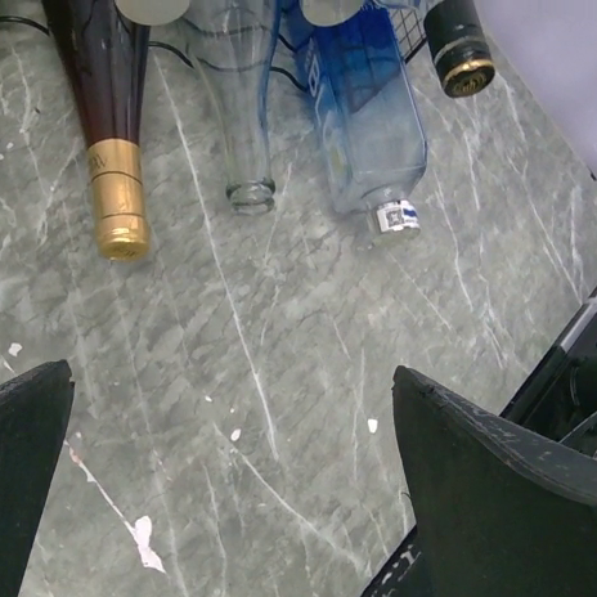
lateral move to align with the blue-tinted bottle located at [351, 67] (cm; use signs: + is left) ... -7.3
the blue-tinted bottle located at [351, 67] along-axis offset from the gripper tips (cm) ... 30.5
